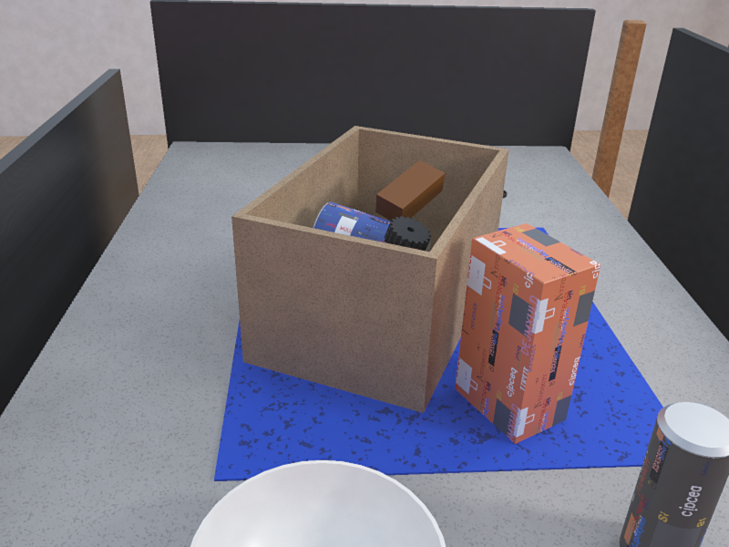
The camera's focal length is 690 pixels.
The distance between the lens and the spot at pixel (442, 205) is 87.9 centimeters.
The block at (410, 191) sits 75.2 centimeters from the camera.
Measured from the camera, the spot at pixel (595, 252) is 96.9 centimeters away.
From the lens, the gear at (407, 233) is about 68.0 centimeters away.
